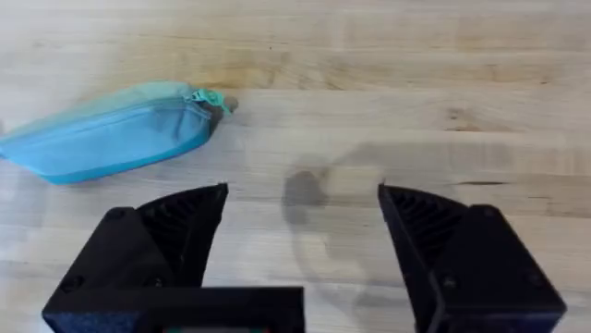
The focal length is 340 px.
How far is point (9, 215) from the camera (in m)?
0.44
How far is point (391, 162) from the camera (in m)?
0.39
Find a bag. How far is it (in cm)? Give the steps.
Location: (110, 139)
Endpoints: (14, 163), (224, 100)
Size in the image = √((224 - 14)² + (163 - 100)²) = 219 px
Actual size ≈ 24.0 cm
Depth = focal length · actual size / size in the image = 340 · 24.0 / 219 = 37.3 cm
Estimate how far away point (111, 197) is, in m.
0.43
